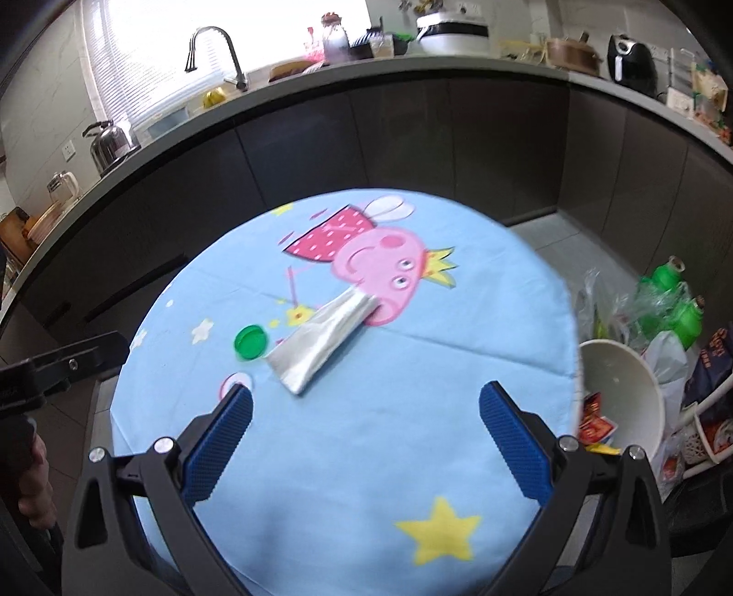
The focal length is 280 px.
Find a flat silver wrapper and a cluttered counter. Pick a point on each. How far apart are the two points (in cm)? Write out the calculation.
Flat silver wrapper: pixel (324, 340), depth ~ 24.0 cm
Cluttered counter: pixel (412, 83), depth ~ 66.4 cm
Difference across the image ~ 73.6 cm
Depth difference = 66.4 - 24.0 = 42.4 cm
Straight-line distance = sqrt(difference across the image**2 + depth difference**2) = sqrt(73.6**2 + 42.4**2) = 84.9 cm
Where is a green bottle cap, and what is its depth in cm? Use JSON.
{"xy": [250, 343], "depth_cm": 27.0}
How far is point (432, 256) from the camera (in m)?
0.308
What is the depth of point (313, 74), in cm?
57.2
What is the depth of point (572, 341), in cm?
20.0
